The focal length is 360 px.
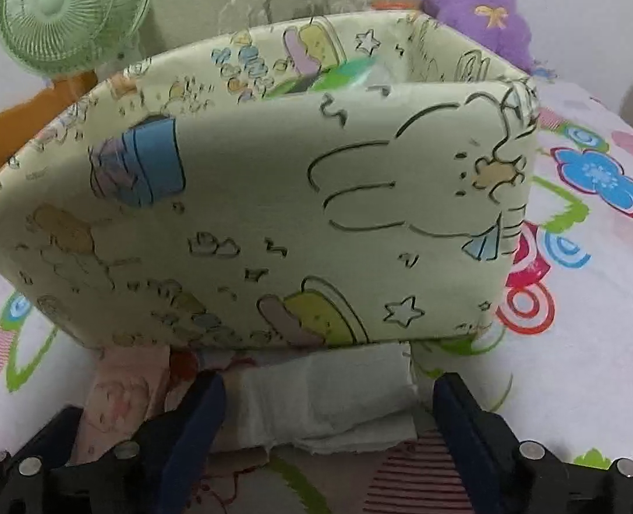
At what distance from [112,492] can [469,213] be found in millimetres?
107

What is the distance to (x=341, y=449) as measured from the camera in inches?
4.21

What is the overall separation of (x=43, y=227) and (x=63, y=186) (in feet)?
0.08

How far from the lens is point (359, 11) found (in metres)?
0.46

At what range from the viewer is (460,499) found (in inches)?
3.49

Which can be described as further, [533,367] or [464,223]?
[533,367]

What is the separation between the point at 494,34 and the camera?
34.2 cm

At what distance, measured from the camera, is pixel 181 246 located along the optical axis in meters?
0.10

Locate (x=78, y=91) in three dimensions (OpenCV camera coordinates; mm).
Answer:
(-415, -299, 477)

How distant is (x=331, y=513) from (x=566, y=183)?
22.8 cm

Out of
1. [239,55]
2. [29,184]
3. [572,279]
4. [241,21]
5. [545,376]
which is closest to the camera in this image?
[29,184]

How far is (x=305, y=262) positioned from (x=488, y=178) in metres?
0.05

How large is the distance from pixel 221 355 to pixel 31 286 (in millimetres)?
90

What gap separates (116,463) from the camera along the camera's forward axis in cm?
6.5

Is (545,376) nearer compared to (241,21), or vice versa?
(545,376)

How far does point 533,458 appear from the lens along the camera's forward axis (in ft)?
0.20

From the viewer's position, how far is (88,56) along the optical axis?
1.013 ft

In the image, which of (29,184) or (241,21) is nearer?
(29,184)

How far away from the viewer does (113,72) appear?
501mm

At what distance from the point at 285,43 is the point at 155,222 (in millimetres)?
151

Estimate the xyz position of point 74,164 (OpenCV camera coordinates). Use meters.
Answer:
(-0.062, -0.025, 0.075)

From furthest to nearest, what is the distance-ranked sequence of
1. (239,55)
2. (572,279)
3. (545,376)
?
(239,55), (572,279), (545,376)

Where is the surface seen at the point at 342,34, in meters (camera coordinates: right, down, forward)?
(0.013, -0.129, 0.179)
